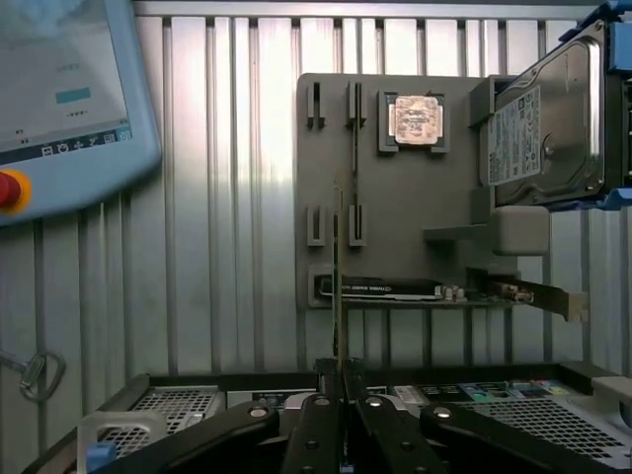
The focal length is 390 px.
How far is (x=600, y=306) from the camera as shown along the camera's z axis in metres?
0.377

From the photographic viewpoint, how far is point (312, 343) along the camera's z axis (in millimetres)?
362

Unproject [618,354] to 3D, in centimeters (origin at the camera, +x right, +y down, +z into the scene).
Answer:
(29.8, 11.0, 37.7)

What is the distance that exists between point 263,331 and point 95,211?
189 millimetres

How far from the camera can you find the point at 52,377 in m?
0.349

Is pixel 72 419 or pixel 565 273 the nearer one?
pixel 72 419

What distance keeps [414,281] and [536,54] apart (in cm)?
26.8

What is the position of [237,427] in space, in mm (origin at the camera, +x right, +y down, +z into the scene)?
(-19, 45, 93)

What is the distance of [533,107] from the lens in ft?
0.895

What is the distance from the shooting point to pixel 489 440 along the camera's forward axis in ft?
0.288

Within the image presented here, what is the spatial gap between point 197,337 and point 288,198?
153mm

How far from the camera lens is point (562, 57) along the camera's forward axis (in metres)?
0.244

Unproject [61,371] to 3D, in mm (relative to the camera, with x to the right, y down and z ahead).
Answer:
(-229, 118, 348)

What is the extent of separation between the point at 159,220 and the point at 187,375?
0.473 feet

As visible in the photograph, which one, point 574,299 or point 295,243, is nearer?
point 574,299

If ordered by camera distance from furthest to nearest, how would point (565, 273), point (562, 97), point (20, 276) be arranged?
1. point (565, 273)
2. point (20, 276)
3. point (562, 97)

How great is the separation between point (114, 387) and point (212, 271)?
14.0cm

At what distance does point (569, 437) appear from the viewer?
25.1 cm

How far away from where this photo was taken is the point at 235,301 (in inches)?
14.10

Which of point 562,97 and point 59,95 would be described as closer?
point 562,97

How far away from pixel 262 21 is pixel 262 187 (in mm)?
157

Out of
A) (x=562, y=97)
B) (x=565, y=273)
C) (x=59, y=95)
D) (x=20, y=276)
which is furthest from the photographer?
(x=565, y=273)

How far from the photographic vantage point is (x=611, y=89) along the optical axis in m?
0.217
